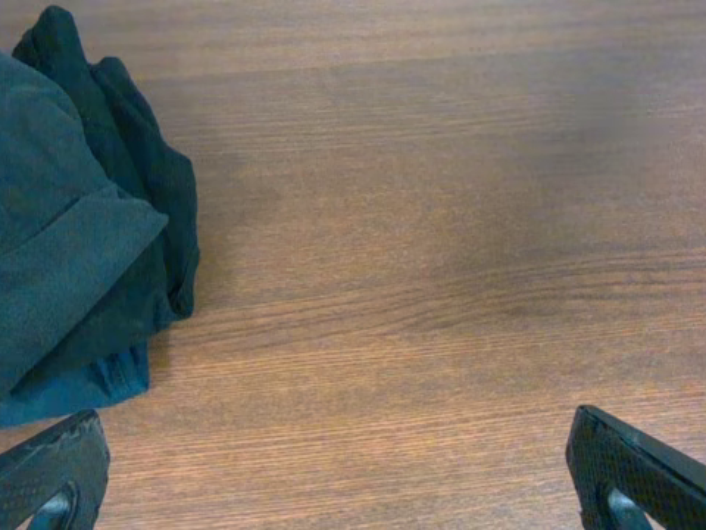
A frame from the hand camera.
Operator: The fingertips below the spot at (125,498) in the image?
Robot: no
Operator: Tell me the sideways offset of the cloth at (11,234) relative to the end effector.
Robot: left by 18cm
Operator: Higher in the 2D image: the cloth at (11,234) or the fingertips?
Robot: the cloth at (11,234)
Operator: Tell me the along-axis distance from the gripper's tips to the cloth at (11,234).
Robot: about 17cm
